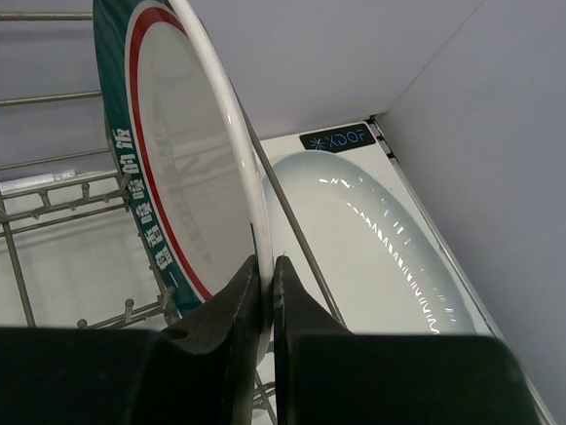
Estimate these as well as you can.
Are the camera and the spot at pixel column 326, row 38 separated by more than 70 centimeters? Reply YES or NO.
NO.
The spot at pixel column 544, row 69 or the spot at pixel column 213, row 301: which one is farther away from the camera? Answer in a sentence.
The spot at pixel column 544, row 69, it's more distant.
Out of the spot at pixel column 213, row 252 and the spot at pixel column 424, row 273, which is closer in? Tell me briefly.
Going with the spot at pixel column 213, row 252.
